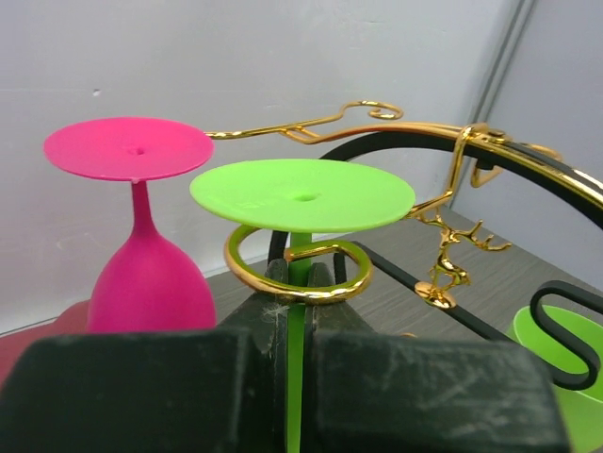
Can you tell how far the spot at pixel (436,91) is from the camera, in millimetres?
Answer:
Approx. 650 mm.
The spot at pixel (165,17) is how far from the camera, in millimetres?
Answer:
Approx. 343 mm.
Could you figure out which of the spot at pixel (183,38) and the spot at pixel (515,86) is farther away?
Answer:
The spot at pixel (515,86).
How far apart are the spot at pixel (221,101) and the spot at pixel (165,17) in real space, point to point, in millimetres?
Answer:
Approx. 99 mm.
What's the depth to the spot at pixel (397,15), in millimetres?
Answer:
Approx. 511 mm.
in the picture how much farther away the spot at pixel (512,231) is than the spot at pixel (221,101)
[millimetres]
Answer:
Approx. 353 mm.
